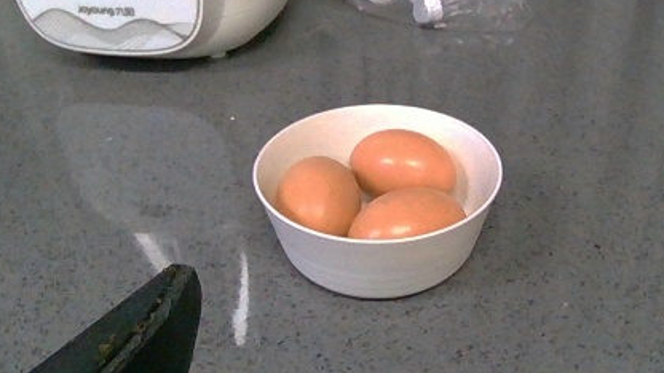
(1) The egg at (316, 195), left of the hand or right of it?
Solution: left
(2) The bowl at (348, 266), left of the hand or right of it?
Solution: left
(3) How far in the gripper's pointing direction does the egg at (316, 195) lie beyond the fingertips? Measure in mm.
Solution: approx. 171 millimeters
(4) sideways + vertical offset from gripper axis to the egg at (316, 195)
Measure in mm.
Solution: 45 millimeters to the left and 103 millimeters down
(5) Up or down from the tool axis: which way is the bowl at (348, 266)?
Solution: down
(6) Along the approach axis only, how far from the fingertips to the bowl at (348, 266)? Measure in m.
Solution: approx. 0.136 meters
